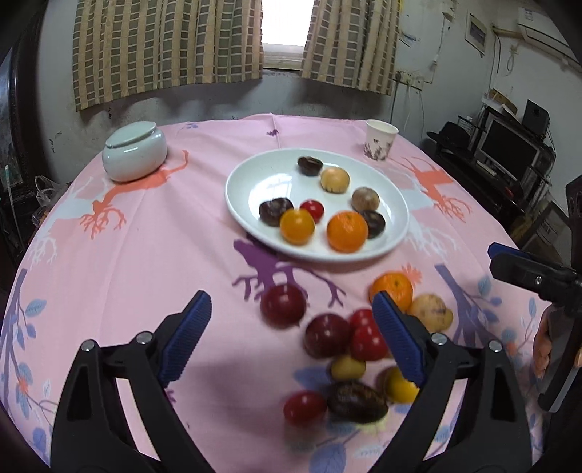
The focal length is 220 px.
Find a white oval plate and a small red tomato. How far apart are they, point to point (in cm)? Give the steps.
White oval plate: pixel (269, 174), depth ≈ 34.7 cm
Small red tomato: pixel (316, 206), depth ≈ 26.9 cm
Gap in the image plane ≈ 8.7 cm
Depth gap = 34.7 - 26.9 = 7.8 cm
Straight-line distance = √(gap in the image plane² + depth gap²) = √(8.7² + 7.8²) = 11.7 cm
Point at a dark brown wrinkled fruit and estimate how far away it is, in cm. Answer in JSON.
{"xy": [352, 401], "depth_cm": 12.1}
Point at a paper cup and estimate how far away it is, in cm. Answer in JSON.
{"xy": [381, 135], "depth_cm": 38.9}
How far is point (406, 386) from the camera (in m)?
0.121
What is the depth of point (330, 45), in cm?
68.7
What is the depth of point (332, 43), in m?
0.679
